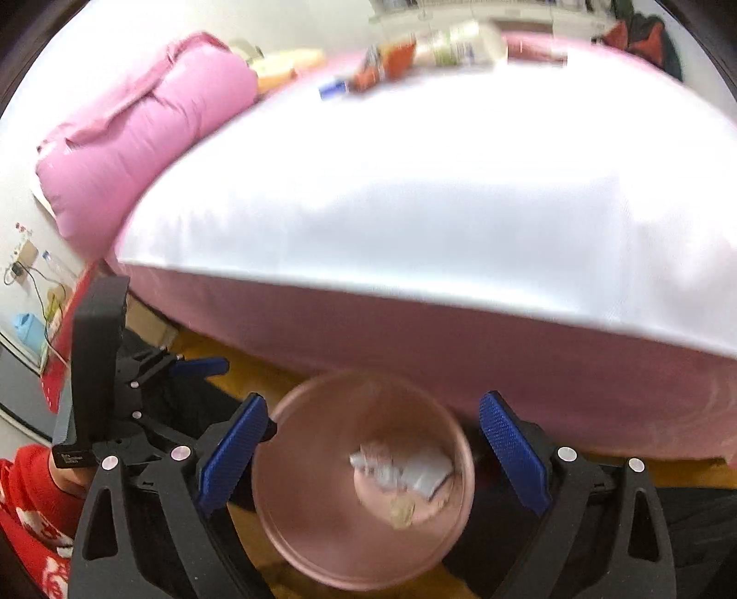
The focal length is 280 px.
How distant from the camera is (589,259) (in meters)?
0.079

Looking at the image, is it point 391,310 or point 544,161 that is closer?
point 544,161

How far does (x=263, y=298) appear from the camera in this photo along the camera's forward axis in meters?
0.210

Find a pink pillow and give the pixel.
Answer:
[137,134]

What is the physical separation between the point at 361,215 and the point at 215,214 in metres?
0.167

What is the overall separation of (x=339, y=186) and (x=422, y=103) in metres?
0.092

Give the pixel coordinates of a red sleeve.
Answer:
(27, 507)

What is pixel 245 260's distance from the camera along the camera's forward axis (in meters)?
0.184

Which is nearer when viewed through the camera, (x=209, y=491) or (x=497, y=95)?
(x=209, y=491)

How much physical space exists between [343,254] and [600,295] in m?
0.117

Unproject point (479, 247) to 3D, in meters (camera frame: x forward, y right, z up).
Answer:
(0.103, 0.043, 0.028)

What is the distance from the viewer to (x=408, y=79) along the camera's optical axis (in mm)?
209

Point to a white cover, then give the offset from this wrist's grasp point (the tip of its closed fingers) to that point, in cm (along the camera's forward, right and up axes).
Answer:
(414,184), offset (-1.2, 1.9, 9.7)

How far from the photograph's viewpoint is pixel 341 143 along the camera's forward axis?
6.06 inches

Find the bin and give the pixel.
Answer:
(313, 520)

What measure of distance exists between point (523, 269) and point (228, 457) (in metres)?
0.120

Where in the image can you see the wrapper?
(414, 474)

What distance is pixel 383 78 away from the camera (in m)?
0.206

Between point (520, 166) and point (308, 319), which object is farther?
point (308, 319)

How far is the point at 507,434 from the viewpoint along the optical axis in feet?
0.272

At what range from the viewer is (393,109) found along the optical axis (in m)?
0.159

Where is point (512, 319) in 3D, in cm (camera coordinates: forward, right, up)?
(10.2, 5.6, 0.0)
